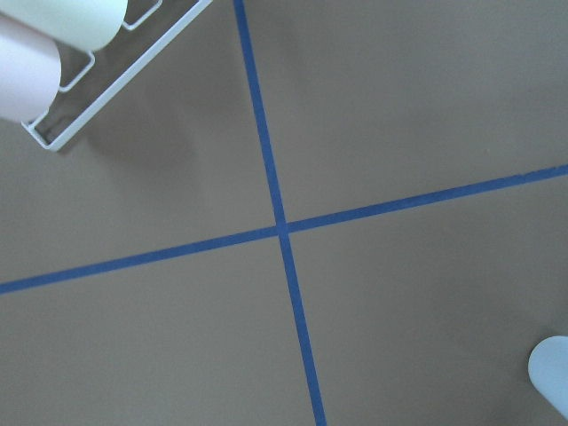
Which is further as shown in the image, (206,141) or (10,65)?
(206,141)

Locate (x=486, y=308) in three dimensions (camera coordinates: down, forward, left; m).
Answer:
(0.088, 0.389, -0.191)

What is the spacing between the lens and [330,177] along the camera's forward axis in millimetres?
399

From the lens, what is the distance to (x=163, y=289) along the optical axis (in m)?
0.400

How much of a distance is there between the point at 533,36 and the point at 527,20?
0.66 inches

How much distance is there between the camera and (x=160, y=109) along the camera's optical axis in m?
0.406

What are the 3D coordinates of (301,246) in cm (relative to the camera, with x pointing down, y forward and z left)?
(3.0, 39.7, -1.6)

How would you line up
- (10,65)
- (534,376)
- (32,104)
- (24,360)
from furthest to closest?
1. (24,360)
2. (534,376)
3. (32,104)
4. (10,65)

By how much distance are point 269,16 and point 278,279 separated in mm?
257

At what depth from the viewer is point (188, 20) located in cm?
40.4

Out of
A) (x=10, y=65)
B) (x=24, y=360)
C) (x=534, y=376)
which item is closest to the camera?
(x=10, y=65)

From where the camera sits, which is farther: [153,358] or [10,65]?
[153,358]

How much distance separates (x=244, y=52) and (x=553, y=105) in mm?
303

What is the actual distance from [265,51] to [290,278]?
0.222m

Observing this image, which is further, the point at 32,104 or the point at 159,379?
the point at 159,379

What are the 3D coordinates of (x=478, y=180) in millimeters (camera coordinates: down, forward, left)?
(-33, 394, -186)

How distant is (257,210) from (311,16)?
19.8 centimetres

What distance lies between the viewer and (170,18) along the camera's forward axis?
0.403 metres

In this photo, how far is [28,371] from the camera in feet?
1.316

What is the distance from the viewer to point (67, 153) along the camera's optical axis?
0.407 meters

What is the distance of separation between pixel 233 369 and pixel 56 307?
184 millimetres

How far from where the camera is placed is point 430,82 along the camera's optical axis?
0.399 m

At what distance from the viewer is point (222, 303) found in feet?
1.305
